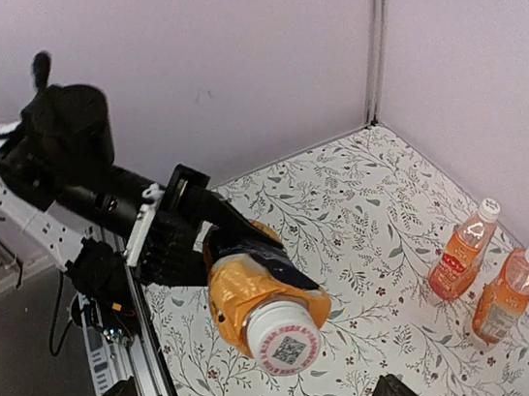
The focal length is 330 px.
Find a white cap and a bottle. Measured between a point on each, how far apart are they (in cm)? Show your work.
White cap: pixel (283, 336), depth ≈ 12.8 cm
Bottle: pixel (451, 278), depth ≈ 43.3 cm
Difference across the image ≈ 29.0 cm
Depth difference = 43.3 − 12.8 = 30.5 cm
Distance = √(difference across the image² + depth difference²) = √(29.0² + 30.5²) = 42.1 cm
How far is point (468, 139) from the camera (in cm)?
58.6
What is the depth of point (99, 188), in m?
0.247
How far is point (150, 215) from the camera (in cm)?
18.4
